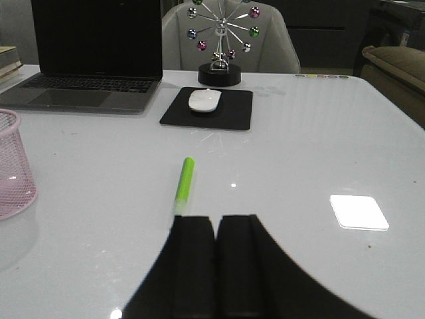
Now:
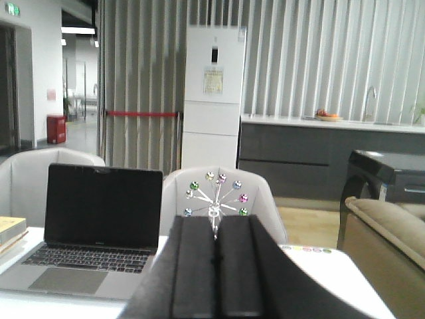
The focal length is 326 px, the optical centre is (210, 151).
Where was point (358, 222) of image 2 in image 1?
[375, 71]
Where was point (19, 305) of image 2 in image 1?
[21, 116]
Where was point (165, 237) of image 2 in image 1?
[170, 71]
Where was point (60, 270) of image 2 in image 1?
[60, 91]
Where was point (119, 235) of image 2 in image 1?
[120, 63]
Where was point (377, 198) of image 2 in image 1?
[398, 45]
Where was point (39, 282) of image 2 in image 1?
[39, 99]
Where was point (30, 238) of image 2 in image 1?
[26, 72]
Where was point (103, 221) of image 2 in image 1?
[100, 48]
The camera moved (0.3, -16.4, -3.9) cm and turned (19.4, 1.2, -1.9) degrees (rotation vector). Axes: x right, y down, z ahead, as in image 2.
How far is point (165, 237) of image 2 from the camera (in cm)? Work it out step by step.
In image 1: (170, 71)
Lens distortion: small
Without the rotation = (170, 71) rotated by (-19.4, -1.2, 1.9) degrees = (165, 182)
Parallax in y = 182 - 237 = -55 px
Pixels from centre = 182 - 151 = 31 px
Depth = (focal length × move down - pixels from centre × move ahead) / parallax = (326 × (-16.4) - 31 × (-3.9)) / (-55) = (-5346.4 - (-120.9)) / (-55) = -5225.5 / (-55) = 95.0 cm
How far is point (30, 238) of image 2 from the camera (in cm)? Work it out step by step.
In image 1: (26, 72)
Lens distortion: small
Without the rotation = (26, 72) rotated by (-19.4, -1.2, 1.9) degrees = (23, 178)
Parallax in y = 178 - 238 = -60 px
Pixels from centre = 178 - 151 = 27 px
Depth = (focal length × move down - pixels from centre × move ahead) / parallax = (326 × (-16.4) - 27 × (-3.9)) / (-60) = (-5346.4 - (-105.3)) / (-60) = -5241.1 / (-60) = 87.4 cm
